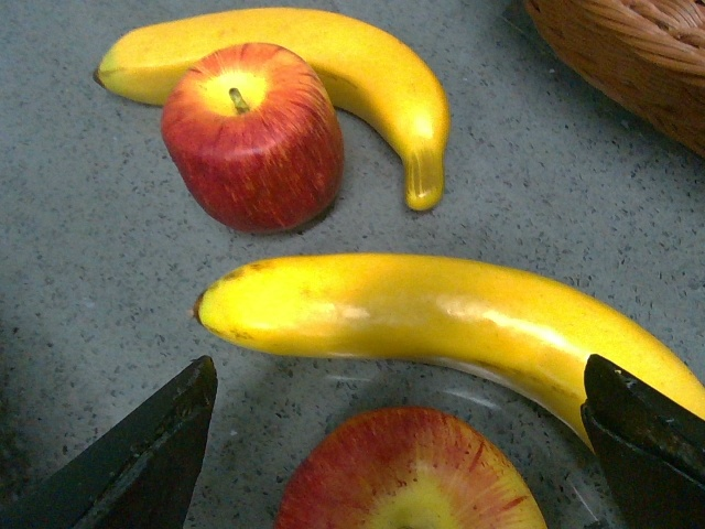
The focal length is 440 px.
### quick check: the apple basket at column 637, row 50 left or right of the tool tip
Right

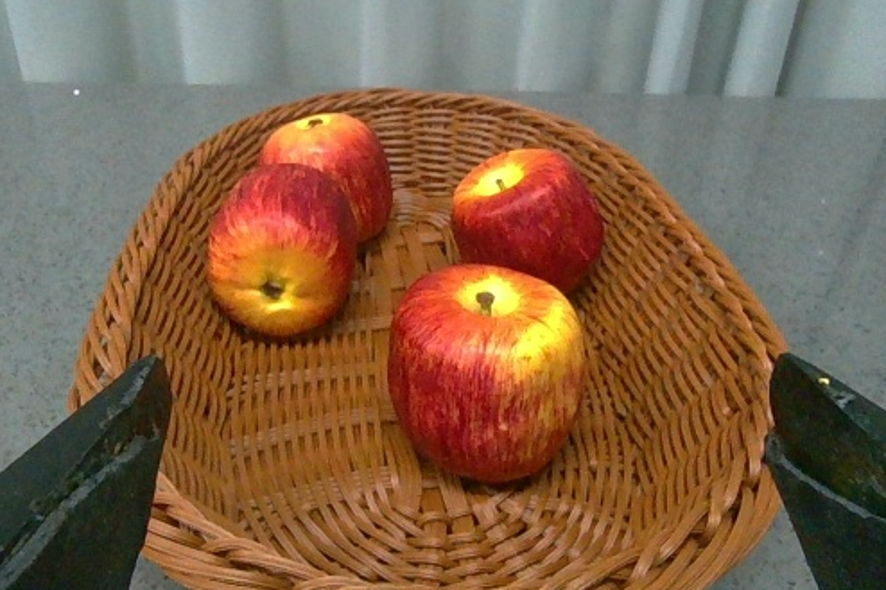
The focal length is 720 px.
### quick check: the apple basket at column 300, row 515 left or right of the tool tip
Left

